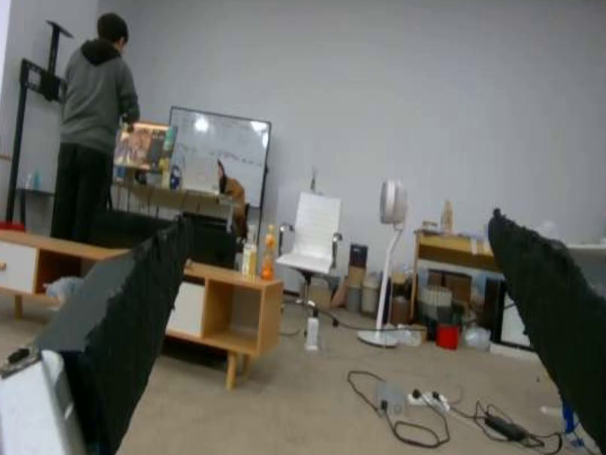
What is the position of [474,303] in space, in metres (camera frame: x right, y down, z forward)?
(1.847, 0.612, 3.847)

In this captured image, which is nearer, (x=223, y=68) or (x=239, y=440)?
(x=239, y=440)

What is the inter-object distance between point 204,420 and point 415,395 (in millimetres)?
1047

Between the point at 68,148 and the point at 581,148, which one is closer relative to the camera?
the point at 68,148

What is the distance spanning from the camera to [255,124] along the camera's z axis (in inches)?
184.81

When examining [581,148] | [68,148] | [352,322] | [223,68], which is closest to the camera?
[68,148]

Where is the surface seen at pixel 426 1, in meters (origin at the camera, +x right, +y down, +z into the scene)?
(1.526, -2.084, 4.457)

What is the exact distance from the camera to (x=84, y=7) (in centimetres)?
408.8

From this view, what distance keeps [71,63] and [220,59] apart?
246.9cm

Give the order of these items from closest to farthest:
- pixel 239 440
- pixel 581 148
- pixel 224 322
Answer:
pixel 239 440 < pixel 224 322 < pixel 581 148

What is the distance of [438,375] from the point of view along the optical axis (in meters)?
2.349

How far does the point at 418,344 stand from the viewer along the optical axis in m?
3.016

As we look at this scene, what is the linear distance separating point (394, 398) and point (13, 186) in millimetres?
3609

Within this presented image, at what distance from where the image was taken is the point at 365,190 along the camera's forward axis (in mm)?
4409

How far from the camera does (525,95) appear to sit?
161.98 inches

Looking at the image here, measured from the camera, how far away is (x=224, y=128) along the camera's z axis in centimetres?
476.4

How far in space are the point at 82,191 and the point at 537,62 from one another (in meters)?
4.696

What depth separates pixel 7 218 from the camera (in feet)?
10.920

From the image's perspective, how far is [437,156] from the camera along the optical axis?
4260mm

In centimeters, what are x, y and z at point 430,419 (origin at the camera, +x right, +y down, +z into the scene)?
(60.4, 68.5, 169.7)

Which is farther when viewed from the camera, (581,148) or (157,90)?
(157,90)

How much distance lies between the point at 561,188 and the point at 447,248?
1583 millimetres

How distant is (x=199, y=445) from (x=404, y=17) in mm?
4418
